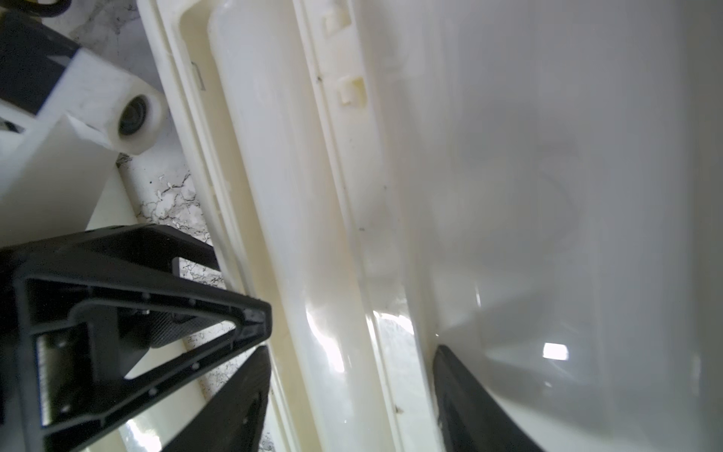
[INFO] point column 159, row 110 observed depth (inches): 4.1
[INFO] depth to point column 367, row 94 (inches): 3.3
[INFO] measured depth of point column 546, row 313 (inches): 3.4
